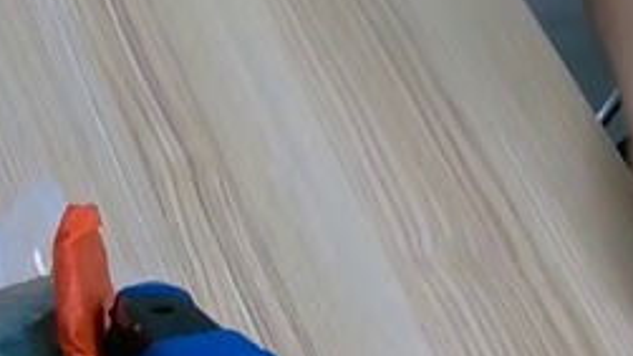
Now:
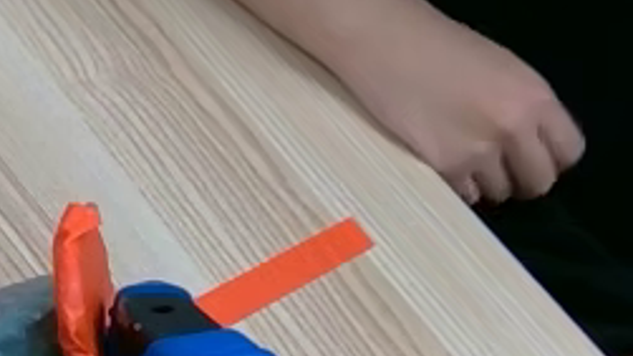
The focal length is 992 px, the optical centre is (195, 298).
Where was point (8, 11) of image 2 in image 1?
[340, 143]
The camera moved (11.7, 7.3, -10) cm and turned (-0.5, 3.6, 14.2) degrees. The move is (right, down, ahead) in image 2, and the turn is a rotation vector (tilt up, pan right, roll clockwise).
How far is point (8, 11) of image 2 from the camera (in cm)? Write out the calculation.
In image 1: (340, 143)
Lens distortion: small
With the camera's turn undone = (340, 143) rotated by (0.5, -3.6, -14.2) degrees = (234, 112)
Shift in x = 234 - 8 = 226 px
Pixels from centre = 234 - 195 = 39 px
Depth = (focal length · move right - pixels from centre · move ahead) / shift = (992 · 11.7 - 39 · (-10)) / 226 = (11606.4 - (-390)) / 226 = 11996.4 / 226 = 53.1 cm
